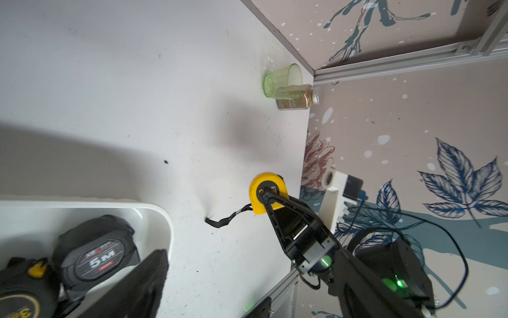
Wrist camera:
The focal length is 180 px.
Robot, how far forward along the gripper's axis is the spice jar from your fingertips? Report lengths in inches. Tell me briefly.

Approx. 15.6 inches.

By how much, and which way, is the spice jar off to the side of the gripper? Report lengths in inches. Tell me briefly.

5.6 inches to the right, approximately.

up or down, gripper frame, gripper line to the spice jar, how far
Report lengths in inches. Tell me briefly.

You need 0.1 inches up.

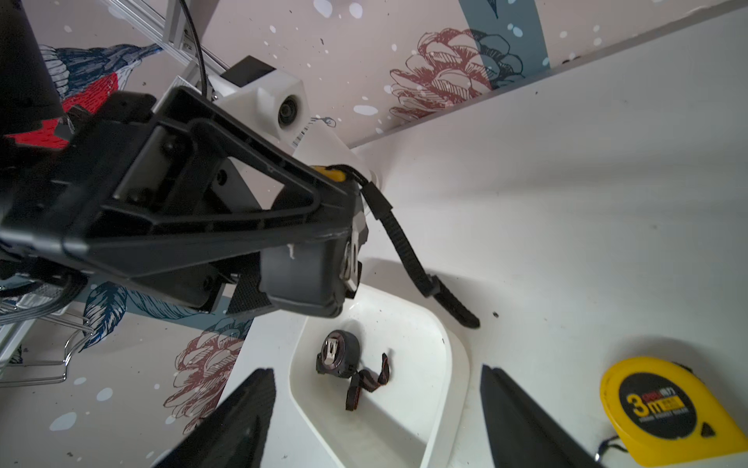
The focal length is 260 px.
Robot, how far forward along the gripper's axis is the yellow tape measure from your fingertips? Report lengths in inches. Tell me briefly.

Approx. 1.4 inches.

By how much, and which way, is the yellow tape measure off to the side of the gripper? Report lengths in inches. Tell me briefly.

7.4 inches to the right, approximately.

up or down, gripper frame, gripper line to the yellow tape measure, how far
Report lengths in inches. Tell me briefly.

You need 3.4 inches down.

